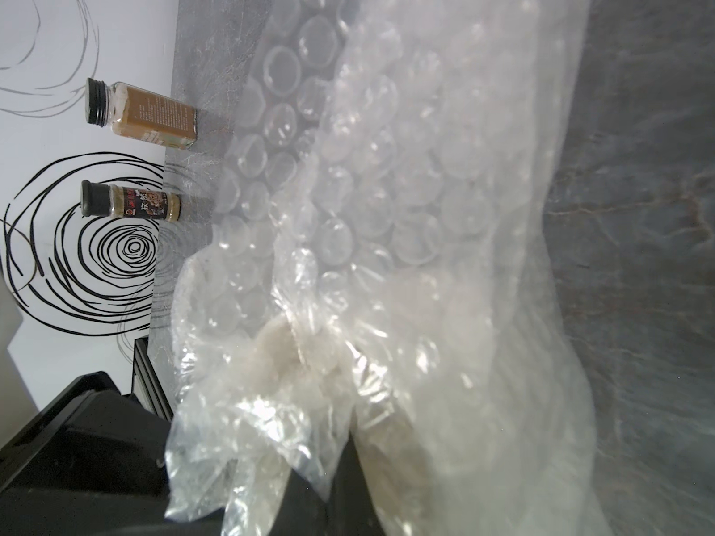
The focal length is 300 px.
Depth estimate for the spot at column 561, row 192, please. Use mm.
The camera is 125 mm from the spot at column 561, row 192.
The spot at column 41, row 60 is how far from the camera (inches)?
I'd estimate 13.9 in.
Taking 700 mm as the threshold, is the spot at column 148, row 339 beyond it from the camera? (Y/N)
N
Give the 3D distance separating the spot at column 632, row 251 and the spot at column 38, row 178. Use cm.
Roughly 63.2 cm in a straight line.
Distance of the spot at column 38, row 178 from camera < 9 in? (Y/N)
N
